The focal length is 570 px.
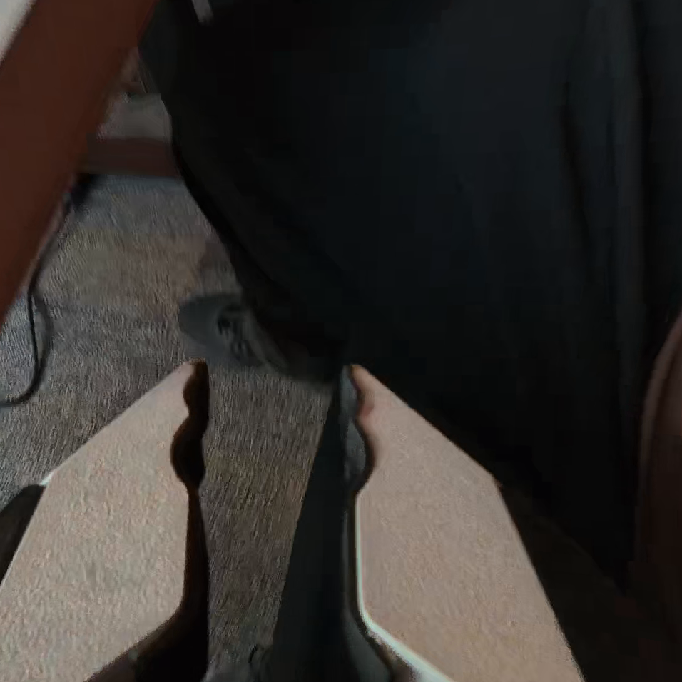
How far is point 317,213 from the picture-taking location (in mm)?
241

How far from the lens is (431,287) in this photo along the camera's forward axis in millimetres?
218

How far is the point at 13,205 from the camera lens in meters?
0.13

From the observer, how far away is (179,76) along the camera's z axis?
0.28 metres

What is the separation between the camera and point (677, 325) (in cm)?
18.2

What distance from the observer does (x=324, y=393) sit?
820 mm

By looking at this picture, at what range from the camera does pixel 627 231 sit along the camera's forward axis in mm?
193

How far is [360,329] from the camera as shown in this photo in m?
0.24

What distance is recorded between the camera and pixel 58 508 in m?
0.08
